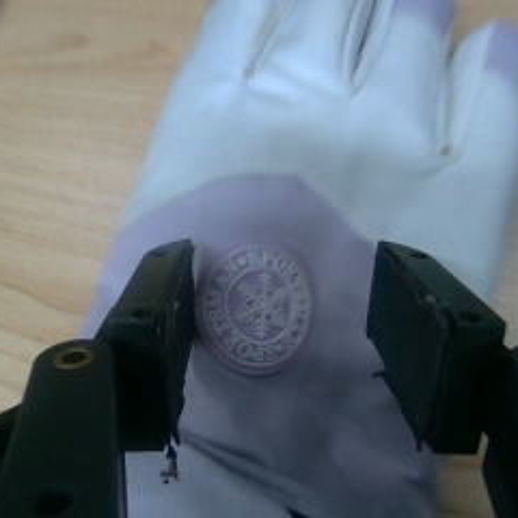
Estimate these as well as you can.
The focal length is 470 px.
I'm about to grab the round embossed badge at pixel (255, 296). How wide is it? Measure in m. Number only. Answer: 0.023
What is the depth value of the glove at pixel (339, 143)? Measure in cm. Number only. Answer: 11.3
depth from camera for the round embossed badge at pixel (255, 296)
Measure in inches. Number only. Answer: 3.9
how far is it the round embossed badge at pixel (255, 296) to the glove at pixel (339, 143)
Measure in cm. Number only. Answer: 4.4
